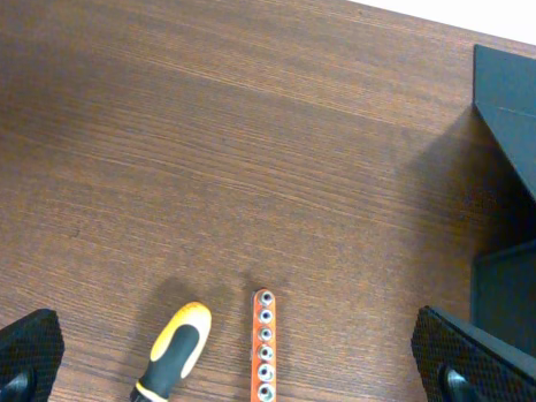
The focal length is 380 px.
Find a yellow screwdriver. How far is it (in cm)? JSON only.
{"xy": [171, 350], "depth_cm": 24.6}
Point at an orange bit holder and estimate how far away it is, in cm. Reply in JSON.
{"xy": [263, 343], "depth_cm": 26.4}
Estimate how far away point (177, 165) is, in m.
0.325
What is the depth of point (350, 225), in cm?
31.9
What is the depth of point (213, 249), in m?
0.301
